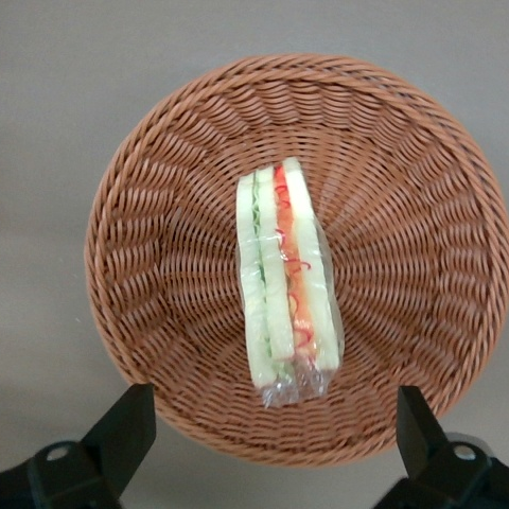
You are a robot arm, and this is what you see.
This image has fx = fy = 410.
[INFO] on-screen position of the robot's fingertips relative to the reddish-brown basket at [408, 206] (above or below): Below.
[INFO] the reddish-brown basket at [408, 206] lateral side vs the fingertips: Right.
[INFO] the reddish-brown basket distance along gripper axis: 162 millimeters.
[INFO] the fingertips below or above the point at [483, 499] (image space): Above.
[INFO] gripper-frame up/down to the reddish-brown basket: 67 millimeters up.
